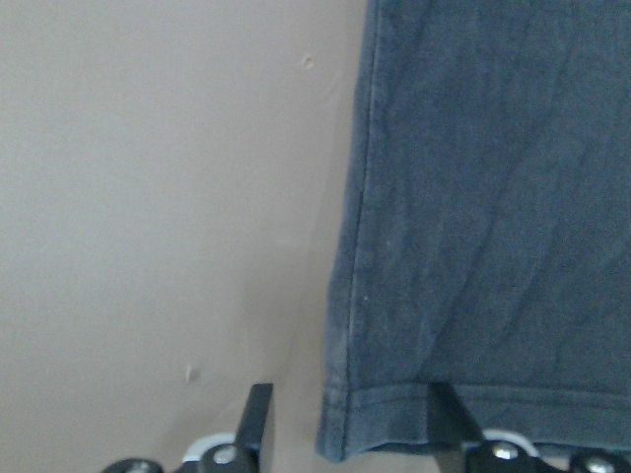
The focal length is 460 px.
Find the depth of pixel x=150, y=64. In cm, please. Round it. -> 16 cm
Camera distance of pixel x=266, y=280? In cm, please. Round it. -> 16 cm
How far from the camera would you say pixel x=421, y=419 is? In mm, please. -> 159 mm
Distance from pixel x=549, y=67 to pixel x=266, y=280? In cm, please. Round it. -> 15 cm
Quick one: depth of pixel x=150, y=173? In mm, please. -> 151 mm
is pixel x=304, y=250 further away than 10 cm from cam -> Yep
